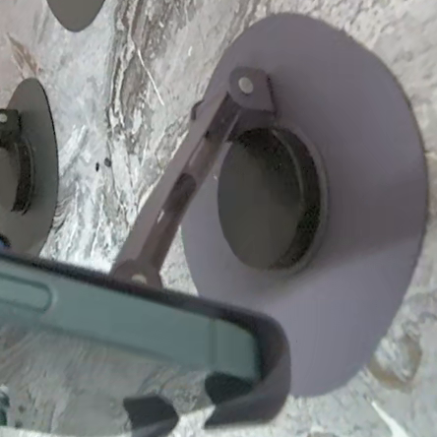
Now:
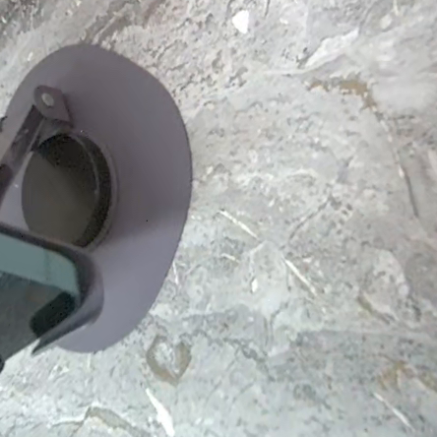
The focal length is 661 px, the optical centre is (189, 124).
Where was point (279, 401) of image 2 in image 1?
out of view
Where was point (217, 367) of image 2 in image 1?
out of view
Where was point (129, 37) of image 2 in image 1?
out of view
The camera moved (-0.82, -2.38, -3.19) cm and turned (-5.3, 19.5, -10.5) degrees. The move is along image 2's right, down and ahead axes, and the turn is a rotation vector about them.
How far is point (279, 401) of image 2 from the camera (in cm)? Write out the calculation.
Same point in image 1: out of view, so can't triangulate
Depth by eye: about 15.5 cm
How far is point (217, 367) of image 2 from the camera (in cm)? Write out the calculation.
Same point in image 1: out of view, so can't triangulate
Depth by eye: about 16.6 cm
